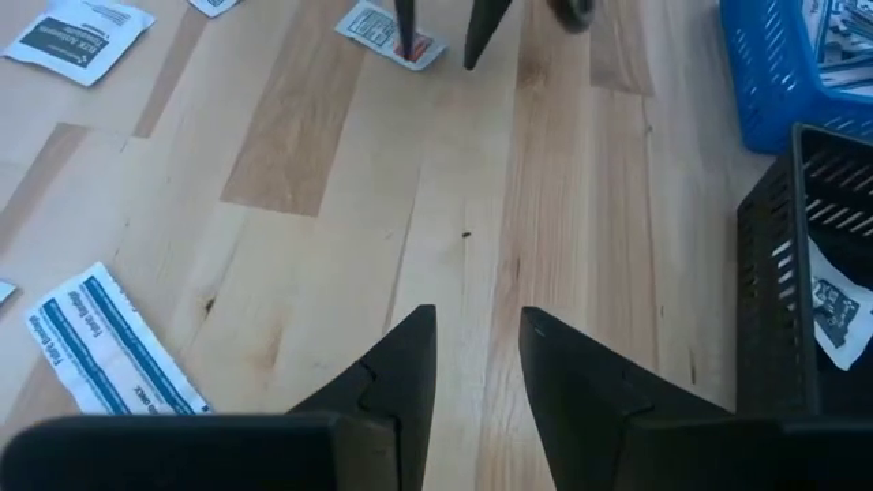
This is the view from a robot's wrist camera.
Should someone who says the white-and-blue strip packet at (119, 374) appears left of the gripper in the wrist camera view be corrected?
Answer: no
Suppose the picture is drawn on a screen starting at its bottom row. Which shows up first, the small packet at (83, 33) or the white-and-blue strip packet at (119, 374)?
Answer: the white-and-blue strip packet
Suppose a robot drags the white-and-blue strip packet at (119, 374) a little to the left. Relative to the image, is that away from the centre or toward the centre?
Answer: away from the centre
